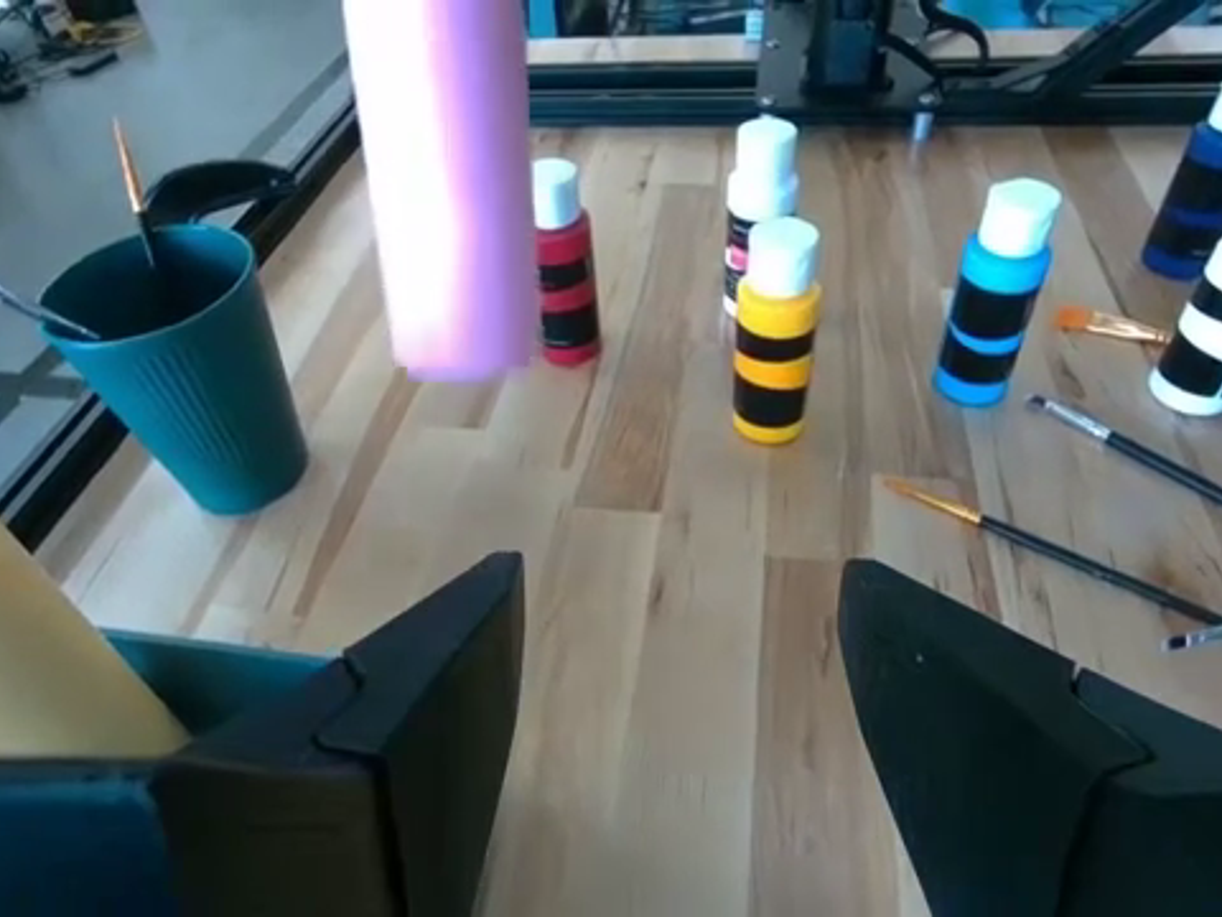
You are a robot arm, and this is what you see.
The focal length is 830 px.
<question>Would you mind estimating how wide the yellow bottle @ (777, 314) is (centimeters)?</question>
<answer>3.1 cm.</answer>
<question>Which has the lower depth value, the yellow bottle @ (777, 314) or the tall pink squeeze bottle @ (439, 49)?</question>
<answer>The tall pink squeeze bottle.</answer>
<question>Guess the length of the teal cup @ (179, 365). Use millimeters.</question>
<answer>119 mm.</answer>
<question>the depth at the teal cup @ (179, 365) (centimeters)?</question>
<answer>30.1 cm.</answer>
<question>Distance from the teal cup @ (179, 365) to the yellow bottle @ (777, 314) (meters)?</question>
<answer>0.227 m.</answer>
